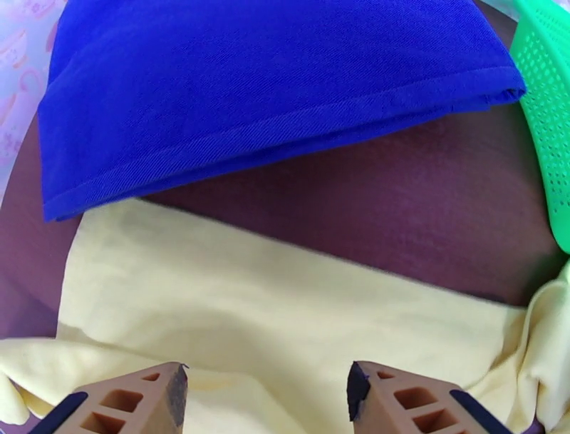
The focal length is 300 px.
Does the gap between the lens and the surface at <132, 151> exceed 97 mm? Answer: yes
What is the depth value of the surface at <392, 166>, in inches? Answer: about 7.3 in
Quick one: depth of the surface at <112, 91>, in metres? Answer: about 0.155 m
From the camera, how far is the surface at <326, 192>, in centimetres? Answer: about 18.5 cm
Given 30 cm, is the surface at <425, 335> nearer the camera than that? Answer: yes
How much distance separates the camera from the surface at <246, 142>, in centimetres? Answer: about 14.9 cm
